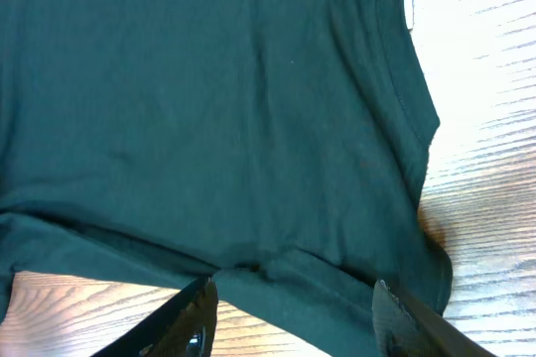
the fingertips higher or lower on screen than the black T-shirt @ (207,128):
Lower
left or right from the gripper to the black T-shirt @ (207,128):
Left
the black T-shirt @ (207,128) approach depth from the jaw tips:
211 millimetres
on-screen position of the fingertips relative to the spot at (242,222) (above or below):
Below
